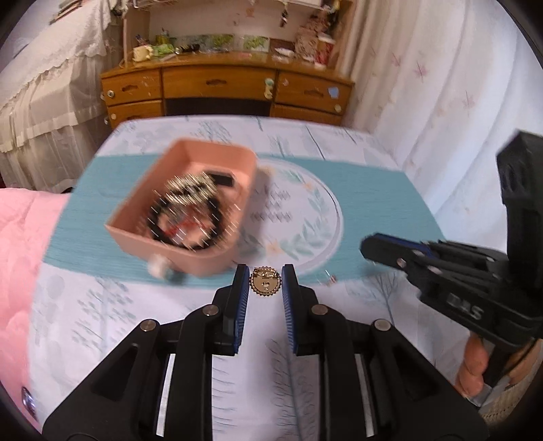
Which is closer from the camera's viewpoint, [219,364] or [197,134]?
[219,364]

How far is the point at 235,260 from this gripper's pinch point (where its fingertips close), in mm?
94

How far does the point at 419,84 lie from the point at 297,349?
0.72 meters

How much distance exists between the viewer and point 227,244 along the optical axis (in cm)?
17.6

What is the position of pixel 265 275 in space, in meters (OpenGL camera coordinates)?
(0.000, -0.038, -0.125)

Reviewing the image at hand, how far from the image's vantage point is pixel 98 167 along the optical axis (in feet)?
0.92

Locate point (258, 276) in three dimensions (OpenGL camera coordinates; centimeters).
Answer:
(-0.5, -3.9, -12.5)

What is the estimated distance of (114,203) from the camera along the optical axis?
0.24 m

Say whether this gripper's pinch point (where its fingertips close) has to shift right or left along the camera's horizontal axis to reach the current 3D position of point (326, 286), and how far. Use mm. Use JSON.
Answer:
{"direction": "right", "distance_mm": 66}

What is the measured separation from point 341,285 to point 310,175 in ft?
0.61

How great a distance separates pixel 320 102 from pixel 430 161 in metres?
0.56

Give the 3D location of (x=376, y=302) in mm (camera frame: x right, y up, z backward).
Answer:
(128, -103, -202)

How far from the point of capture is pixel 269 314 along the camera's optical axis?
185 millimetres

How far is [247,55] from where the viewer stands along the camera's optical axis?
0.79 meters

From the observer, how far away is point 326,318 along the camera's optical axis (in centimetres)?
7.1

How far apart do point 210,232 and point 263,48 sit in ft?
4.33

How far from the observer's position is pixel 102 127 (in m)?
0.81

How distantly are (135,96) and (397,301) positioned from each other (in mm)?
1114

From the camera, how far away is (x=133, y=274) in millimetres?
185

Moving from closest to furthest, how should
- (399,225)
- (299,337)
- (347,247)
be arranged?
1. (299,337)
2. (347,247)
3. (399,225)

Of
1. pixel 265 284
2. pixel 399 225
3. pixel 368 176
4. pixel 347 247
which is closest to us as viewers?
pixel 265 284

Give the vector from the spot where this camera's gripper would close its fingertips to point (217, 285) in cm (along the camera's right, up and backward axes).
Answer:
(-4.9, -3.7, -6.5)

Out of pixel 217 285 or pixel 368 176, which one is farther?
pixel 368 176

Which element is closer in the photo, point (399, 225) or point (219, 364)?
point (219, 364)

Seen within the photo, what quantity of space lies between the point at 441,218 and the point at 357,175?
307 mm

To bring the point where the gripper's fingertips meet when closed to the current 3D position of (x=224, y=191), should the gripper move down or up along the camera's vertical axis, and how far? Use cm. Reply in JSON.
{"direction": "up", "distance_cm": 6.4}

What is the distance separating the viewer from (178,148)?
27.7cm
